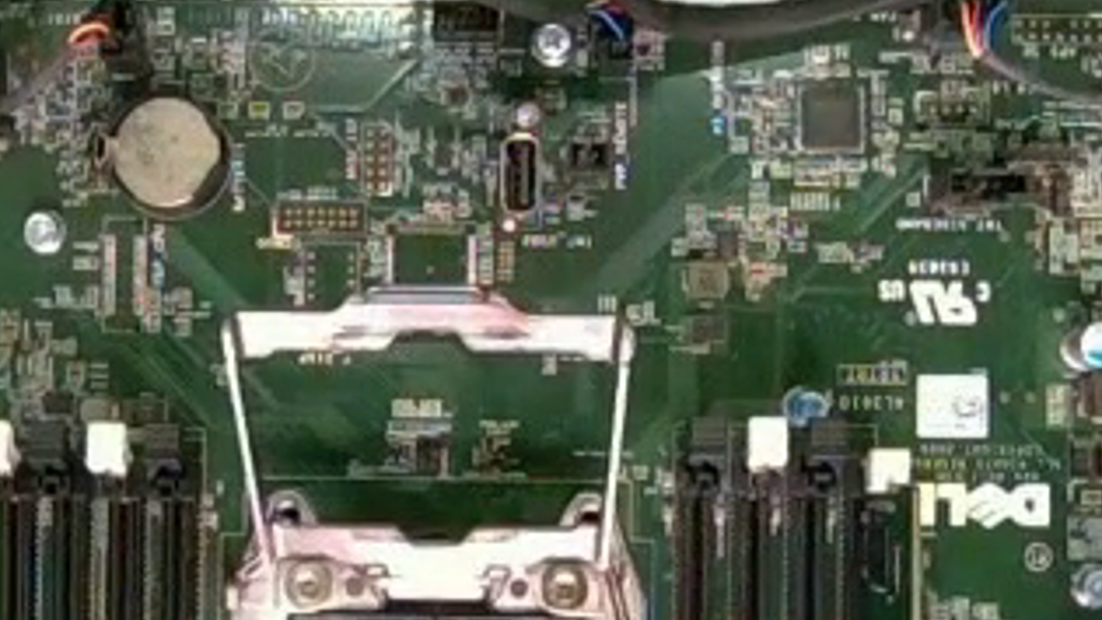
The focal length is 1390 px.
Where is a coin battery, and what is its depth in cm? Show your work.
Position in the image: (166, 155)
Opposite edges: (126, 112), (213, 199)
Apparent span = √((213 − 126)² + (199 − 112)²) = 123 px
Real span ≈ 2.2 cm
Distance = focal length × real span / apparent span = 1390 × 2.2 / 123 = 24.9 cm
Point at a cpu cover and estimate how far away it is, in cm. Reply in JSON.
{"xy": [369, 331], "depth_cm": 25.6}
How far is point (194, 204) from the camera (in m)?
0.256
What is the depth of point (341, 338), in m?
0.256
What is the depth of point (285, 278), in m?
0.258
